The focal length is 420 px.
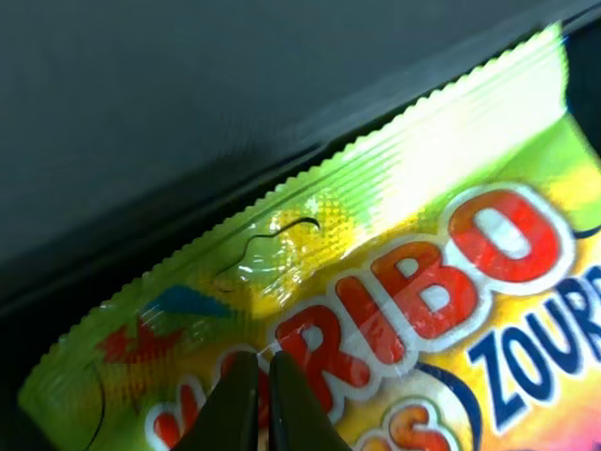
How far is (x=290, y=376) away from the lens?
0.260 feet

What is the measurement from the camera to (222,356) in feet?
0.33

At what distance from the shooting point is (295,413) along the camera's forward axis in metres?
0.07

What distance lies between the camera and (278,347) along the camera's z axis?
0.10m
